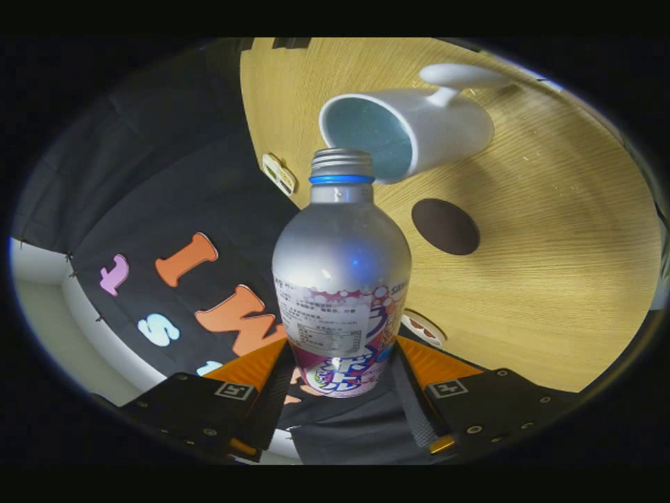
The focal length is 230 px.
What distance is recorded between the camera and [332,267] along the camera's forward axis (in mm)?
82

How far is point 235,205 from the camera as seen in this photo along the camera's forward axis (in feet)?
2.170

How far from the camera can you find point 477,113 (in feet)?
0.325

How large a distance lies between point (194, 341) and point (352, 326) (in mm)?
751

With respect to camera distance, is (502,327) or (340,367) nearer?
(340,367)

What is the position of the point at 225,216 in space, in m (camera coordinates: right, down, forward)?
(-0.343, -0.127, 0.652)

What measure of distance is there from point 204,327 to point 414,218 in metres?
0.703

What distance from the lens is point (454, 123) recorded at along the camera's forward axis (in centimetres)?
9.6

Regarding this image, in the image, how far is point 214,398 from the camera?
0.060 meters

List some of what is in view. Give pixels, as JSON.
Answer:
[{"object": "cup", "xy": [412, 129]}, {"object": "desk", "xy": [565, 279]}]

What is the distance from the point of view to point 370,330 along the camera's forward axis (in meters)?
0.093

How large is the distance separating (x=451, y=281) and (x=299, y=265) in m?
0.273

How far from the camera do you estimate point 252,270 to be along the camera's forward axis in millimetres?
680

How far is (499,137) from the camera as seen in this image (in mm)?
107

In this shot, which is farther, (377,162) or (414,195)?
(414,195)

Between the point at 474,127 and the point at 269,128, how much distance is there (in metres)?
0.412

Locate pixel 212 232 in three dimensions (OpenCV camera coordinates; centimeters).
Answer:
(-37.9, -6.9, 63.7)

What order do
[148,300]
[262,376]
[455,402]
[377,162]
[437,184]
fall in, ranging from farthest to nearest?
[148,300]
[437,184]
[377,162]
[262,376]
[455,402]
